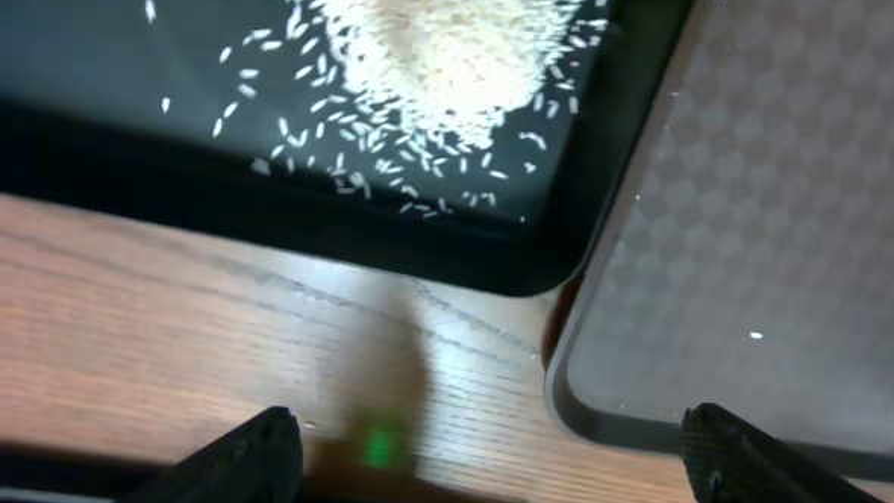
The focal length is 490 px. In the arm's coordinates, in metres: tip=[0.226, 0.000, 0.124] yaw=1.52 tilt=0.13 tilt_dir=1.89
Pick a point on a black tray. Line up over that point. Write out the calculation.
Black tray: at (152, 150)
Spot straight below the gripper: (451, 214)
Gap right in the image ≈ -0.117 m
Gap up in the image ≈ 0.030 m
Image right, in the arm's axes = (cos(yaw), sin(yaw)) = (cos(1.52), sin(1.52)) = (0.051, 0.999)
Image up, in the arm's axes = (-sin(yaw), cos(yaw)) = (-0.999, 0.051)
Move = gap right * image right + gap up * image up = -0.117 * (0.051, 0.999) + 0.030 * (-0.999, 0.051) = (-0.036, -0.115) m
Goal = tip + move = (0.226, 0.000) + (-0.036, -0.115) = (0.190, -0.115) m
Length of the move = sqrt((-0.036)^2 + (-0.115)^2) = 0.121 m
Lined up to begin with (within 0.02 m)? 0.121 >= 0.02, so no
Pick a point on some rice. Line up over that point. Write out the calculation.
Rice: at (438, 59)
Spot straight below the gripper: (451, 214)
Gap right in the image ≈ -0.003 m
Gap up in the image ≈ 0.064 m
Image right, in the arm's axes = (cos(yaw), sin(yaw)) = (cos(1.52), sin(1.52)) = (0.051, 0.999)
Image up, in the arm's axes = (-sin(yaw), cos(yaw)) = (-0.999, 0.051)
Move = gap right * image right + gap up * image up = -0.003 * (0.051, 0.999) + 0.064 * (-0.999, 0.051) = (-0.064, 0.000) m
Goal = tip + move = (0.226, 0.000) + (-0.064, 0.000) = (0.162, 0.000) m
Length of the move = sqrt((-0.064)^2 + 0.000^2) = 0.064 m
Lined up to begin with (within 0.02 m)? 0.064 >= 0.02, so no
